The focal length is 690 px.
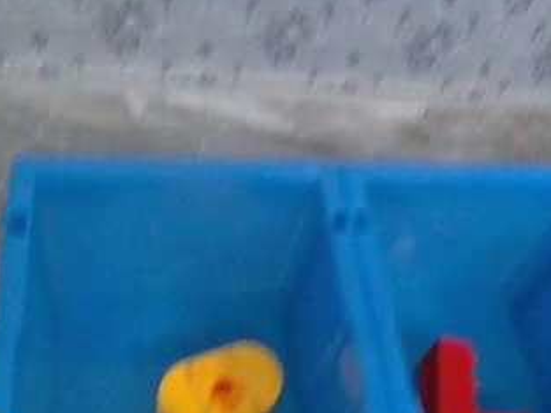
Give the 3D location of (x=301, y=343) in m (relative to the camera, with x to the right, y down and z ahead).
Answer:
(0.015, 0.074, 0.371)

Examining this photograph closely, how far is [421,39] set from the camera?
53.6cm

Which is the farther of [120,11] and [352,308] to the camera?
[120,11]

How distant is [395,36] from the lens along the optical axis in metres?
0.530

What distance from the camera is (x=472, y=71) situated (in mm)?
570

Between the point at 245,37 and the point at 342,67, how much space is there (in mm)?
84

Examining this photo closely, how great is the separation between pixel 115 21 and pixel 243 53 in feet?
0.314

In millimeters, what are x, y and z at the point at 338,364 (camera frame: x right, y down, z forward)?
(29, 72, 312)

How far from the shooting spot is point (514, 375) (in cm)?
41.8

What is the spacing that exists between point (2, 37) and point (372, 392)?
365 mm

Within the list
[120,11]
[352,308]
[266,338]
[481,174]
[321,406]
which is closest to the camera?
[352,308]

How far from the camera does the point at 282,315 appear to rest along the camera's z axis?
403mm

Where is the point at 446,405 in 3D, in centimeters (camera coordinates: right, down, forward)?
(9.1, 10.6, 36.3)

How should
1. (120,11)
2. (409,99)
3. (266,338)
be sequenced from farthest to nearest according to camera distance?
(409,99)
(120,11)
(266,338)

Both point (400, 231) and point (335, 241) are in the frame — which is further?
point (400, 231)

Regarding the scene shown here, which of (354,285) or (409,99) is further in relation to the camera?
(409,99)

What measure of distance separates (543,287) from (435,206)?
97 millimetres

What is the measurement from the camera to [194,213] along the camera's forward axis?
35.6 centimetres

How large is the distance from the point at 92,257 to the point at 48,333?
0.043 metres

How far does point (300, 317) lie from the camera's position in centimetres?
37.3

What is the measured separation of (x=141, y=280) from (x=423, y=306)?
17.5 cm

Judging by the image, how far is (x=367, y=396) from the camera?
275mm

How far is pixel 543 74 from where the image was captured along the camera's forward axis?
58.1 cm
